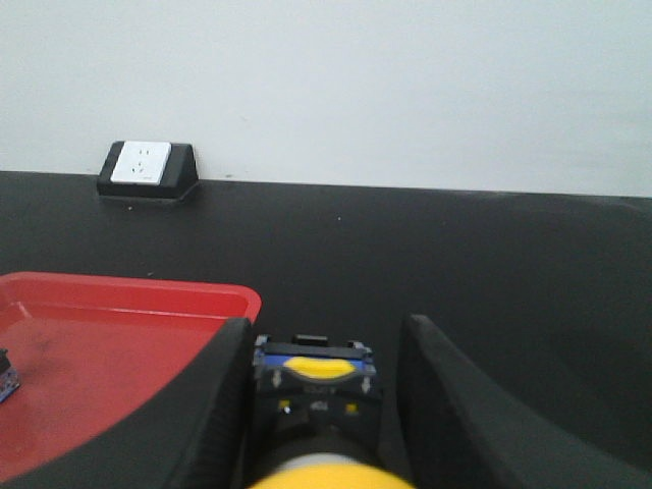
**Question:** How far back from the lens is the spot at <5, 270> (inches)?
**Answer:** 26.3 in

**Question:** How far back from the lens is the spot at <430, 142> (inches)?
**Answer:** 32.3 in

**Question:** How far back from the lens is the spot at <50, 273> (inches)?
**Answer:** 23.6 in

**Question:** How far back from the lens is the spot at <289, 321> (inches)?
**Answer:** 21.9 in

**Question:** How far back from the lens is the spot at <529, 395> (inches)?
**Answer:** 17.9 in

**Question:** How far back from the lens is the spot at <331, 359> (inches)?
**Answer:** 4.2 in

